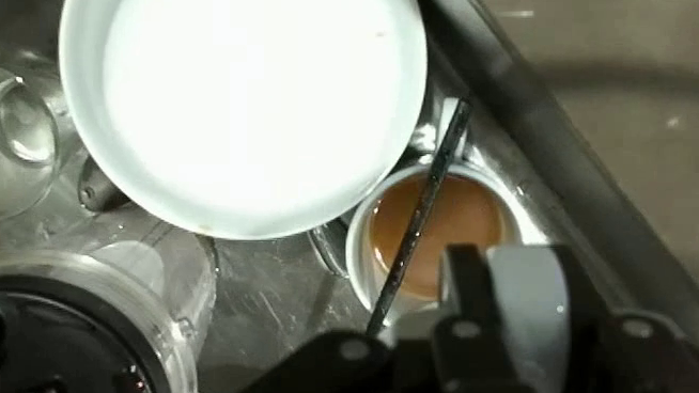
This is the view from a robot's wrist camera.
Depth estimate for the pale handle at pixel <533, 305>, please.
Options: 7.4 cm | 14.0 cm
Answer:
14.0 cm
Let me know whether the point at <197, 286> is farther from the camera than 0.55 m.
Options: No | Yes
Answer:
No
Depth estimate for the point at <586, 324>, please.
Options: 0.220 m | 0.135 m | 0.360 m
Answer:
0.135 m
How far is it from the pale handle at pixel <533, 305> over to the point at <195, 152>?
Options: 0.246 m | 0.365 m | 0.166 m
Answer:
0.246 m
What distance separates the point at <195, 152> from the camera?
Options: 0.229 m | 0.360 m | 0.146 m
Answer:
0.360 m
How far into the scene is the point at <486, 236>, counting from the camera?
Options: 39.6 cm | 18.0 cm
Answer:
39.6 cm
